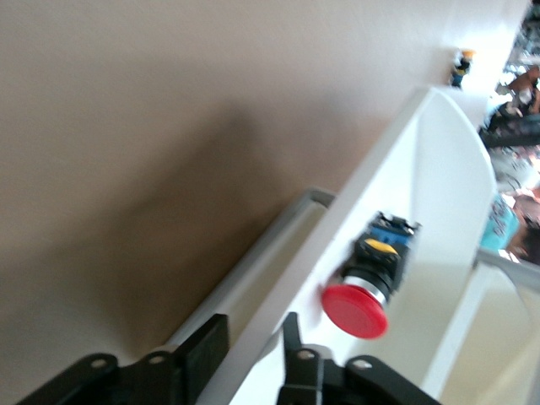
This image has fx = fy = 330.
Between the button at x=367, y=286 and the drawer at x=440, y=169, the end-of-arm tool is nearest to the button.
